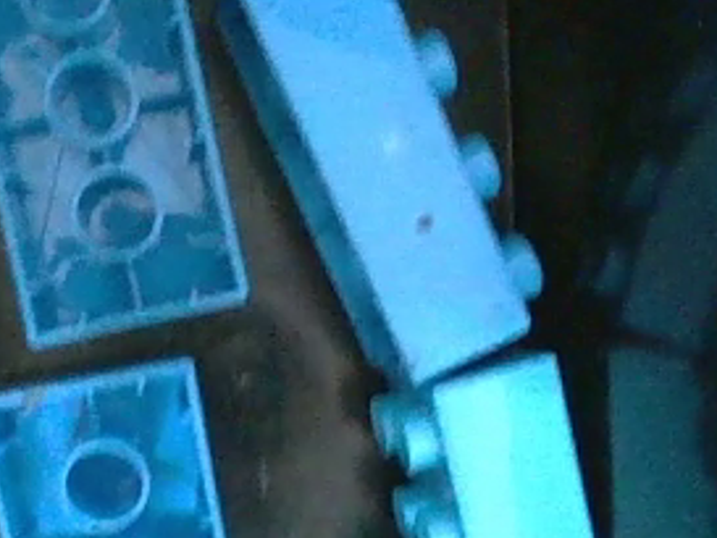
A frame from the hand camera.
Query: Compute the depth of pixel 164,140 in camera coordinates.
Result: Looks like 149 mm.
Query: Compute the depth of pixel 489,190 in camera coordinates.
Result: Looks like 150 mm.
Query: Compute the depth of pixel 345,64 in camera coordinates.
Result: Looks like 143 mm.
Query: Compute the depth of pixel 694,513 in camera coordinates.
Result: Looks like 125 mm.
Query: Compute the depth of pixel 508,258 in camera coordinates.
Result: Looks like 149 mm.
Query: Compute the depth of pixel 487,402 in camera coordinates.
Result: Looks like 147 mm.
